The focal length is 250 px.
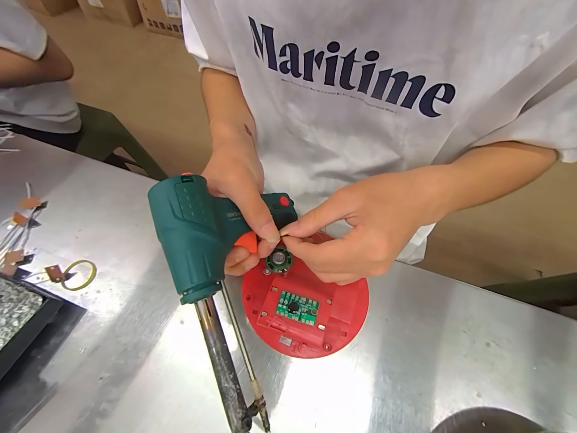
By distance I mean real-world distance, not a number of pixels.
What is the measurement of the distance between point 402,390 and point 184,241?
4.132 feet

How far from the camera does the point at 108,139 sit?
2.502ft

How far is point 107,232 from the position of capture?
0.927 ft

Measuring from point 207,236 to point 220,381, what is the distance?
0.093 m

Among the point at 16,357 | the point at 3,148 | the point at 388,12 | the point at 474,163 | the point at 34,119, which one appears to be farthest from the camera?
the point at 34,119

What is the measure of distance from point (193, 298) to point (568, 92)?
33.5 centimetres

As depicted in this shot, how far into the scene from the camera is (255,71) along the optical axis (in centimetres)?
29.3

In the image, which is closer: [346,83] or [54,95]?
[346,83]

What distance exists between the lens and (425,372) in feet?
3.304

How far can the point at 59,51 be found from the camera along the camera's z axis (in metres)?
0.504

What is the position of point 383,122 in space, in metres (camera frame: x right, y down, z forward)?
(0.101, -0.101, 0.262)

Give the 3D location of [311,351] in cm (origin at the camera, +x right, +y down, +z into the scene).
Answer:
(2.0, 12.0, 21.8)

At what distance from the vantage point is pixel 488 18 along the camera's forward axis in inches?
6.39

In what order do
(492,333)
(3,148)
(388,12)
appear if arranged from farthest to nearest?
1. (492,333)
2. (3,148)
3. (388,12)

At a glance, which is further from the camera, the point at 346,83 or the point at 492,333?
the point at 492,333

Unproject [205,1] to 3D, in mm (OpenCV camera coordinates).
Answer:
(-89, -230, 264)

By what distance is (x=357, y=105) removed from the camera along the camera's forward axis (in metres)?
0.260

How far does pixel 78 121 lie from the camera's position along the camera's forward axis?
0.676 m

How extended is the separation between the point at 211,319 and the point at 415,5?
256 millimetres

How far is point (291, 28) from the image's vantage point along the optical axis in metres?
0.219

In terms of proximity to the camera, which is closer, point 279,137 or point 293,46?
point 293,46

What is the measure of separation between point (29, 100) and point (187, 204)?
695 millimetres

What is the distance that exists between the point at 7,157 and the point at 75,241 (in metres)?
0.202
